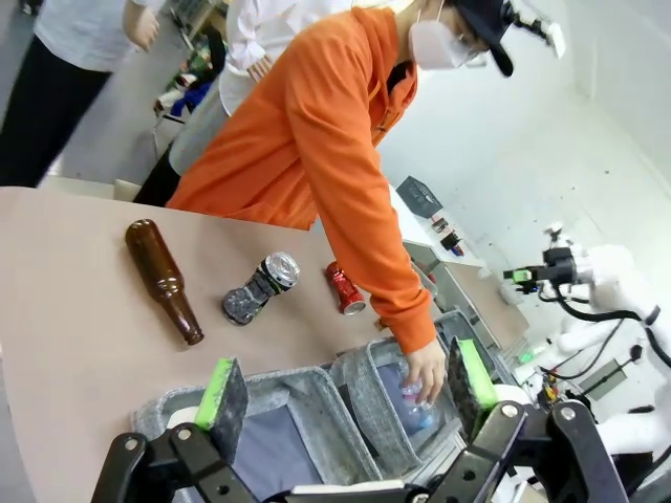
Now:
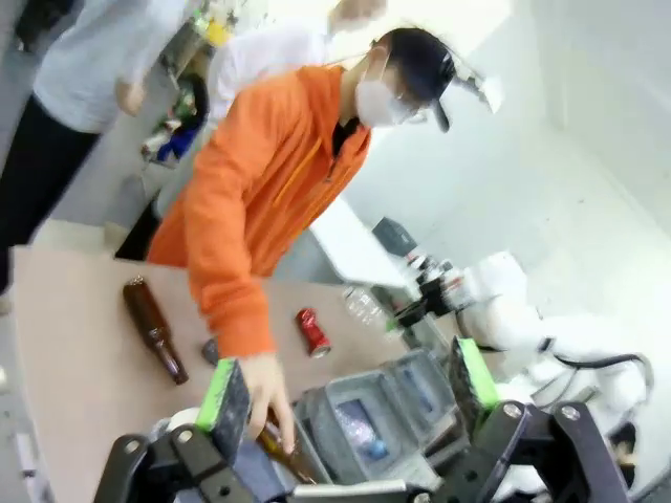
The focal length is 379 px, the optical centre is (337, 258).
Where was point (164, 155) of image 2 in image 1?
[177, 111]
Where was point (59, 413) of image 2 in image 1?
[42, 380]
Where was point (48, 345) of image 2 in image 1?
[33, 296]
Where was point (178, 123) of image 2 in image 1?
[194, 77]
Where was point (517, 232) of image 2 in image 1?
[542, 198]
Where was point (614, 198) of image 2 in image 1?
[641, 169]
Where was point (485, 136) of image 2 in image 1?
[512, 98]
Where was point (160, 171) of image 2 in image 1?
[173, 126]
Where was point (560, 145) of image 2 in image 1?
[586, 111]
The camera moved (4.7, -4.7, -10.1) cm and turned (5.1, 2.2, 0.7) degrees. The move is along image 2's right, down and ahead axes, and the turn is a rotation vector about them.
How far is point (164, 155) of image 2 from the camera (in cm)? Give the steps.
In image 1: (177, 111)
Lens distortion: too large to triangulate
Depth by eye ≈ 209.3 cm
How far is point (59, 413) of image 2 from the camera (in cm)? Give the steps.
In image 1: (42, 380)
Lens distortion: too large to triangulate
Depth by eye ≈ 37.8 cm
